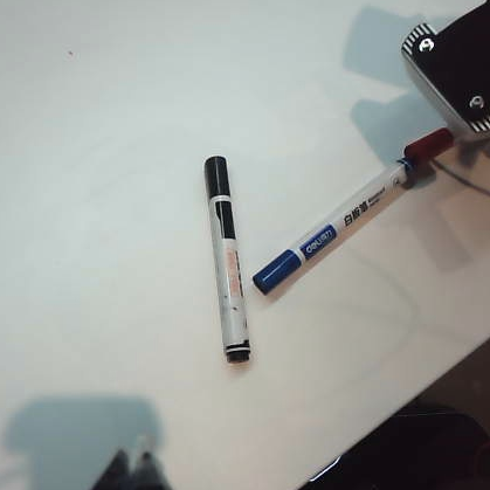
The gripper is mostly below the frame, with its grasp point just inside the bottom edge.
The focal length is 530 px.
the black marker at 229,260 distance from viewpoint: 0.352 metres
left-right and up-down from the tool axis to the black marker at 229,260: 0.037 metres right and 0.091 metres down
